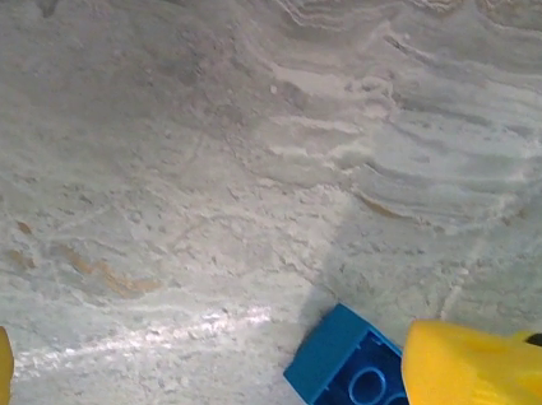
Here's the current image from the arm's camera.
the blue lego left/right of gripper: Right
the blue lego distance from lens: 16 cm
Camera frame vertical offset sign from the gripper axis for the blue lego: Down
